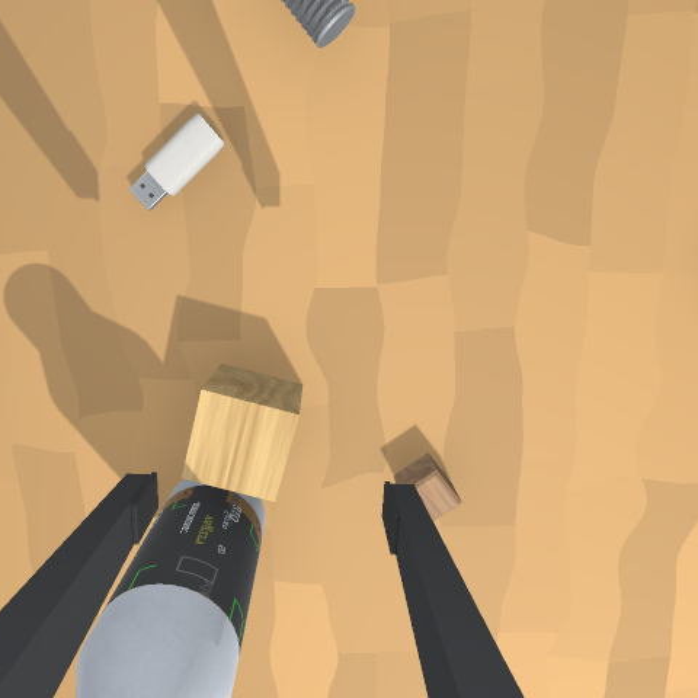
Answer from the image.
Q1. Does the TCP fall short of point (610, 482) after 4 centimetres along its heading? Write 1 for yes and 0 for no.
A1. 1

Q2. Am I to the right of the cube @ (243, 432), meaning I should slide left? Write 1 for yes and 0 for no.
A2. 1

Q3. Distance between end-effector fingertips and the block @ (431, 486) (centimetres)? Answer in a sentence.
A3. The separation between the fingertips and the block @ (431, 486) measures 11.4 centimetres.

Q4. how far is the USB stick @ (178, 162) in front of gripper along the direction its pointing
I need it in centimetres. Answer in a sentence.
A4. To be level with the USB stick @ (178, 162), the gripper must still advance 9.8 centimetres.

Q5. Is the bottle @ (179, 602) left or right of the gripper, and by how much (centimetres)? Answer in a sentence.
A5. Seen from the wrist camera, the bottle @ (179, 602) is offset from the fingertips by 3.2 centimetres left.

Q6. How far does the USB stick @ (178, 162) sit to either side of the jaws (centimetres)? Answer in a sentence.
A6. Compared with the fingertips, the USB stick @ (178, 162) sits off to the side by 4.7 centimetres left.

